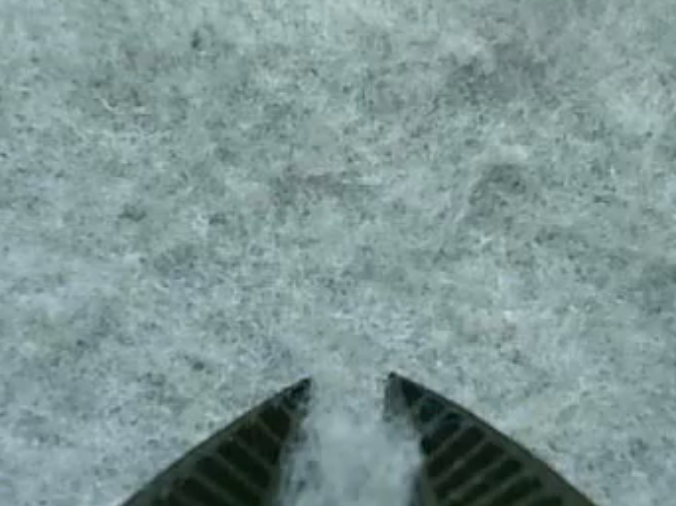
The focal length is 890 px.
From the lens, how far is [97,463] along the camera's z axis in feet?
0.45

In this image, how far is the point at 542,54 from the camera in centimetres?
13.7

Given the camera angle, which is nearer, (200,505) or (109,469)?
(200,505)

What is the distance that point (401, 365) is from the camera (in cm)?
13.4

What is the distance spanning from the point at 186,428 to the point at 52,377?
22mm

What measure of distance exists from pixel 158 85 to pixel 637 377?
8.6 centimetres

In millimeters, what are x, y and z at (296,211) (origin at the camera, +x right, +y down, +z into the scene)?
(-6, -6, 137)

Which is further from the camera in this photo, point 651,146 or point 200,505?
point 651,146

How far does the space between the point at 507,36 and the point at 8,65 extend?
0.08m

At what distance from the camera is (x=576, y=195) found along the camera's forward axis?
13.5 centimetres

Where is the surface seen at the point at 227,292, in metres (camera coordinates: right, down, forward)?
(-0.017, 0.006, 0.137)

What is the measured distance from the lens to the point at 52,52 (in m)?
0.14

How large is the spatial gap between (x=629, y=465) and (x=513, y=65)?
0.06 meters

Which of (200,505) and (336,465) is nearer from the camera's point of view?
(200,505)

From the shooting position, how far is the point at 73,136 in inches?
5.54

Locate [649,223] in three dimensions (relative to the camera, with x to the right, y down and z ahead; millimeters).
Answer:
(47, -4, 133)

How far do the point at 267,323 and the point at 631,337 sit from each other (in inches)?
2.17

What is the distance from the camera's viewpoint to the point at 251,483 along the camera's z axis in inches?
4.34

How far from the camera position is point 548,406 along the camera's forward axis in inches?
5.18

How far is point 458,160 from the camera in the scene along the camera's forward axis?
13.6cm
